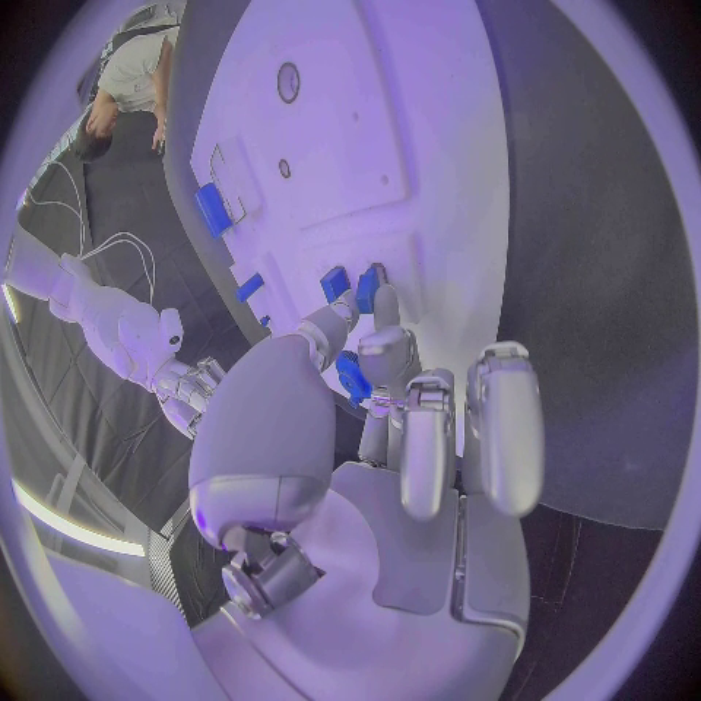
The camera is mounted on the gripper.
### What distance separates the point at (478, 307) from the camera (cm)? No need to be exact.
10 centimetres.

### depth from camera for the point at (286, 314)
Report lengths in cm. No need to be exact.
26 centimetres.

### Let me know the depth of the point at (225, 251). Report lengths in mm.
327 millimetres.

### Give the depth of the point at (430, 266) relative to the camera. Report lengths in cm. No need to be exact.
11 centimetres.

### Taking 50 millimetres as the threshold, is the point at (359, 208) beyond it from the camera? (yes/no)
Yes.

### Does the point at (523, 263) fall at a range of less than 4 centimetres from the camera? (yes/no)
No.

